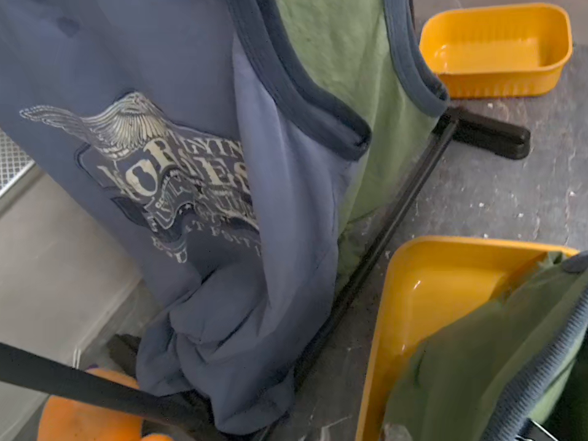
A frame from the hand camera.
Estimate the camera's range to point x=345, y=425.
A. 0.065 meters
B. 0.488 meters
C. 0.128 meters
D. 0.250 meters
B

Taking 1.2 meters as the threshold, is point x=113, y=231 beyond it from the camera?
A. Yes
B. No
B

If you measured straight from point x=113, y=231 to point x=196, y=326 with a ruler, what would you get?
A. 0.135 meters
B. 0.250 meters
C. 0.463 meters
A

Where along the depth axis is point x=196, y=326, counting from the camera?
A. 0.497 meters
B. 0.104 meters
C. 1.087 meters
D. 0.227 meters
A

